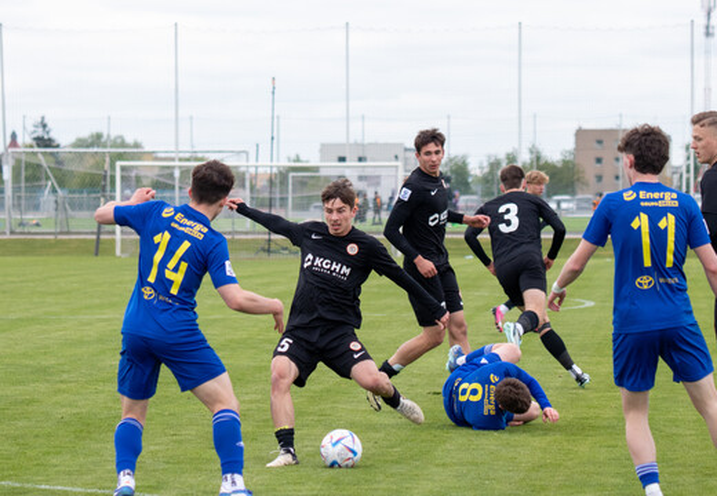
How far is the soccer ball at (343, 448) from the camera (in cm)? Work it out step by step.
Edge pixels: (319, 448), (362, 448)
True size: about 28.7 cm
Size in the image = 362 - 319 = 43 px
Focal length: about 2030 px
Depth = focal length * true size / size in the image = 2030 * 28.7 / 43 = 1354.9 cm
